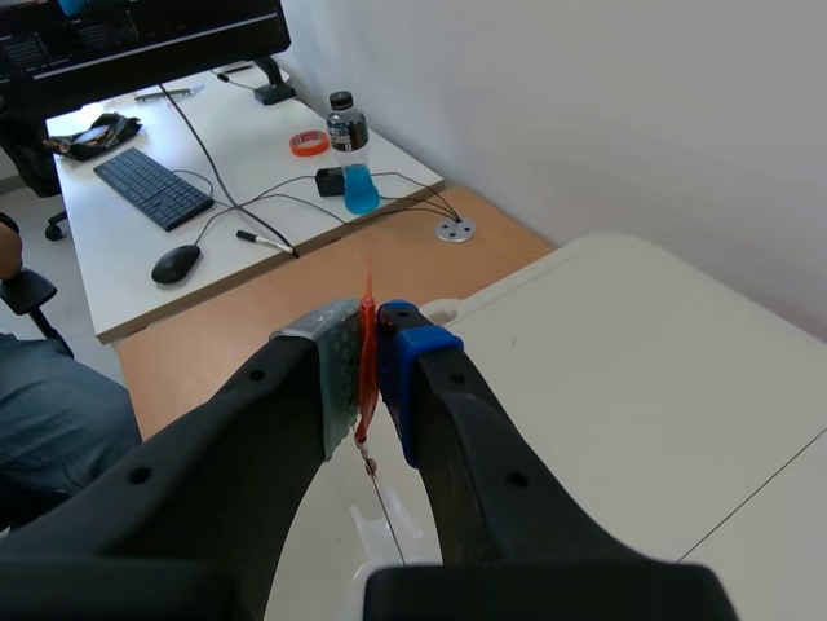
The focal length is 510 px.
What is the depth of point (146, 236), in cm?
101.9
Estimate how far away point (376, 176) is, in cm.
109.4
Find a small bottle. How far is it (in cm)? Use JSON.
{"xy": [345, 122], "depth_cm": 87.5}
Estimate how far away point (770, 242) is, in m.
0.547
